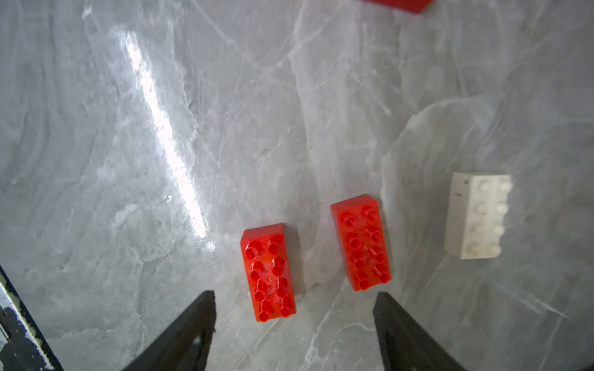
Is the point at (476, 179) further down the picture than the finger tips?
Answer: no
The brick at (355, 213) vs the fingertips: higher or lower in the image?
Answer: higher
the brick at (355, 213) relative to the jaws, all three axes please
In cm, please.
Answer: 4.4 cm to the right / 0.1 cm up / 6.8 cm forward
